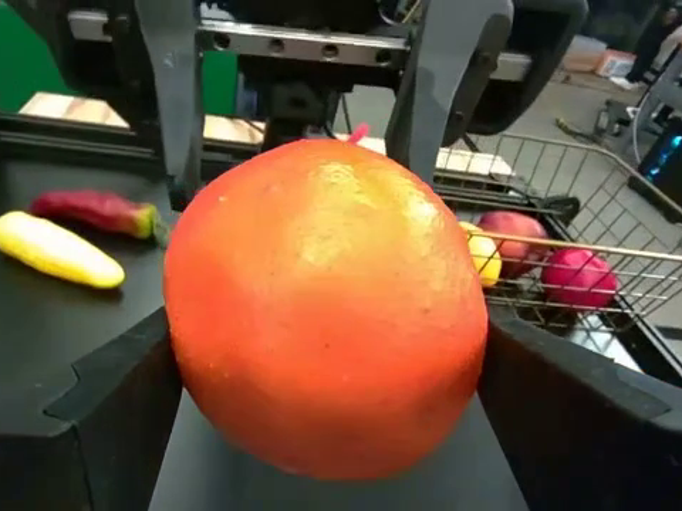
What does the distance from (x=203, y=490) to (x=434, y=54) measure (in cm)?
27.5

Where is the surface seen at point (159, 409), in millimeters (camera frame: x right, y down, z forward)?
(-34, 29, 84)

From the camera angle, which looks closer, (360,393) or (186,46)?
(360,393)

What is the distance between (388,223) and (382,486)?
0.287 meters

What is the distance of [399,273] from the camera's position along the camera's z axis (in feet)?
0.260

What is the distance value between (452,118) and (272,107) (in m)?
0.073

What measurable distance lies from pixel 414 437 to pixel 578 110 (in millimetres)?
4649

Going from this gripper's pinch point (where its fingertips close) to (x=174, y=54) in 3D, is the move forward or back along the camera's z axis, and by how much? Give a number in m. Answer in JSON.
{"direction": "forward", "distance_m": 0.021}

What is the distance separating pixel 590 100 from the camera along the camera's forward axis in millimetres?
4365

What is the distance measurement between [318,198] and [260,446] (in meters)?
0.047

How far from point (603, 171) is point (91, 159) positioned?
10.937 feet

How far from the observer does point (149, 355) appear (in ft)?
0.257

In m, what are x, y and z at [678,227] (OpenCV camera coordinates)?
(1.933, -0.161, 2.851)

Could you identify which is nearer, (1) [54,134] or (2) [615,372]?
(2) [615,372]

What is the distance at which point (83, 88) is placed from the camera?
0.171 meters

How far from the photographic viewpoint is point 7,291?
35.6cm

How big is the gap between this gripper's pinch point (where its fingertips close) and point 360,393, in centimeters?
3.2

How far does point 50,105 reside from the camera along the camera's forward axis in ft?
1.966

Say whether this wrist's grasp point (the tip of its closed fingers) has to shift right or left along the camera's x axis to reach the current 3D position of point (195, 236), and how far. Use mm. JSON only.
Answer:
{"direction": "left", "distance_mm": 26}

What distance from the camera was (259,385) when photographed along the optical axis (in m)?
0.078

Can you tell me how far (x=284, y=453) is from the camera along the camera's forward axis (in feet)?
0.278

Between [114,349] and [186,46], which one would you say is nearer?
[114,349]

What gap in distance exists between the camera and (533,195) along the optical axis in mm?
694

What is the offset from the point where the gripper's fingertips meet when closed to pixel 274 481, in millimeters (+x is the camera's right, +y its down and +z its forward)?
(-43, 130, 189)

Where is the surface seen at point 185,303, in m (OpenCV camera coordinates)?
(-0.029, 0.009, 0.084)

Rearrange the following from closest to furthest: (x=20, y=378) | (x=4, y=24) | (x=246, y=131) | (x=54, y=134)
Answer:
(x=20, y=378) < (x=54, y=134) < (x=246, y=131) < (x=4, y=24)

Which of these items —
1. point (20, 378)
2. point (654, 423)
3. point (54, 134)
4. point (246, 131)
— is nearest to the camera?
point (654, 423)
